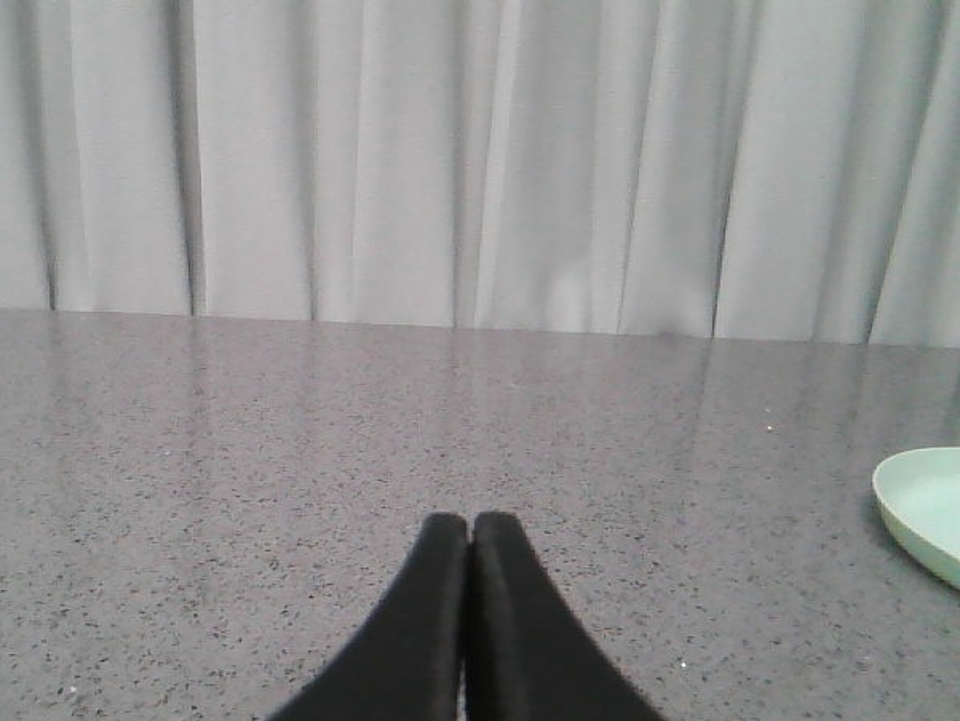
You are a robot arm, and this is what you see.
**Question:** Whether the plate is to the gripper's right. Yes or no?
**Answer:** yes

**Question:** How far ahead, along the approach direction, is the plate from the gripper fingers?
**Answer:** approx. 285 mm

